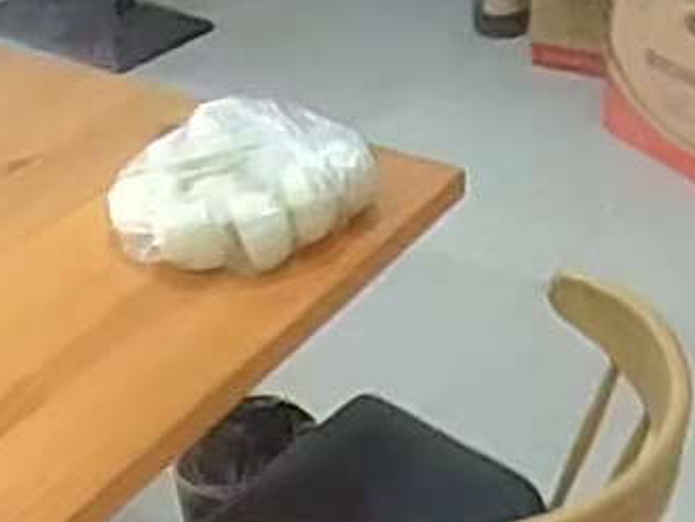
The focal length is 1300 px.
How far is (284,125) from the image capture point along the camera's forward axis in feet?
4.54

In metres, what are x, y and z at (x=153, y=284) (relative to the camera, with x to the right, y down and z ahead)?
(-0.199, 0.024, 1.311)

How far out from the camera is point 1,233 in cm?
146.0

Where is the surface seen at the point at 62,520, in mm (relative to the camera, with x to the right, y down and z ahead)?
(-241, 220, 1074)

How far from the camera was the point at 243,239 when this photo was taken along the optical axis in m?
1.32

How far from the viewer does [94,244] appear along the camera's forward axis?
1.41m

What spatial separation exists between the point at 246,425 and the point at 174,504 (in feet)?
0.51

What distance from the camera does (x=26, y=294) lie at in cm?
132.2

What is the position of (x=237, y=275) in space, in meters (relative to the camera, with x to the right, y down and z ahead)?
(-0.113, 0.015, 1.314)

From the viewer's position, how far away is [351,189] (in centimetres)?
137.5

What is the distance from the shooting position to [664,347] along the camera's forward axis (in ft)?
4.12

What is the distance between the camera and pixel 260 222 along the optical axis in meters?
1.32

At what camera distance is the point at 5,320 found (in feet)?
4.20

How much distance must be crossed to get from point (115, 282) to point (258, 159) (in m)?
0.20

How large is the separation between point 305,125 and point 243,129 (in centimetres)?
6.8
